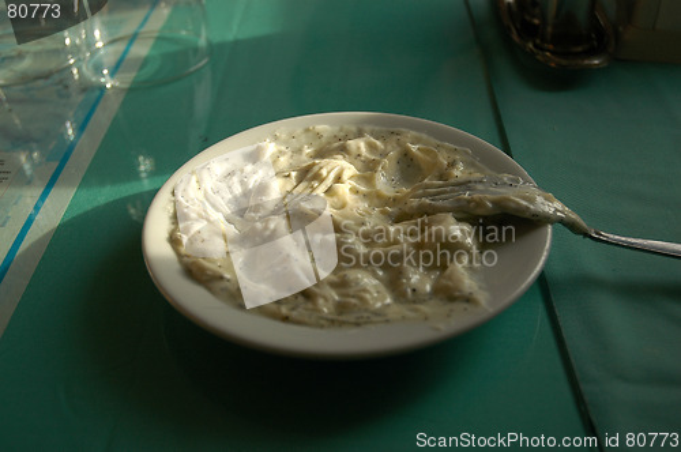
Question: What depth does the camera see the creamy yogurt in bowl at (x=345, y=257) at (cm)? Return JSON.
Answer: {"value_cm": 44.9}

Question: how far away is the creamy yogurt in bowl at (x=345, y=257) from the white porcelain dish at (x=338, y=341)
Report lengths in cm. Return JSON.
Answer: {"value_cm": 5.9}

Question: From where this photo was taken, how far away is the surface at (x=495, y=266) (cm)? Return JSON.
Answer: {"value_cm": 43.6}

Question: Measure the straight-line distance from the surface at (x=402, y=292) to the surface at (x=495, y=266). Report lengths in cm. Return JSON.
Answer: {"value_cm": 4.2}

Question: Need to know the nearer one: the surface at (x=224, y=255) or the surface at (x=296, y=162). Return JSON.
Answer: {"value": "surface at (x=224, y=255)"}

